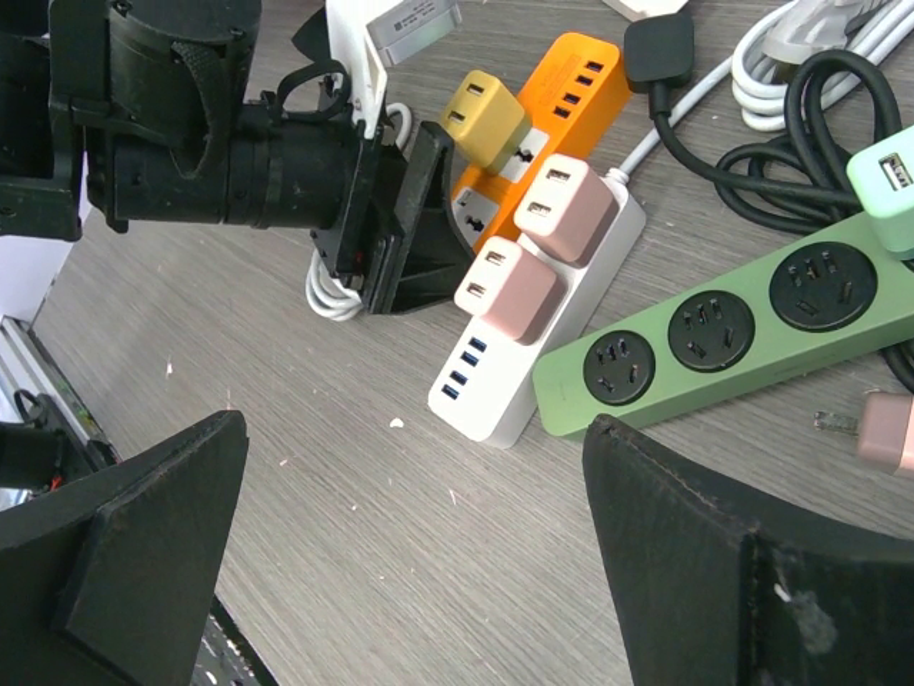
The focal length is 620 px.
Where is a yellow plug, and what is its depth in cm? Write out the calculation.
Position in the image: (486, 122)
Endpoints: (453, 96), (516, 145)
Size in the image = √((516 − 453)² + (145 − 96)²) = 80 px
Actual size ≈ 4.7 cm
Distance from the camera = focal length × actual size ÷ size in the image = 620 × 4.7 ÷ 80 = 36.4 cm
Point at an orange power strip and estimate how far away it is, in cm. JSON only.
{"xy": [574, 93], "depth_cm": 35.5}
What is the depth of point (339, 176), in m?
0.302
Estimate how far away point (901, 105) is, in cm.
28.4
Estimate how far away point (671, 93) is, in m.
0.348
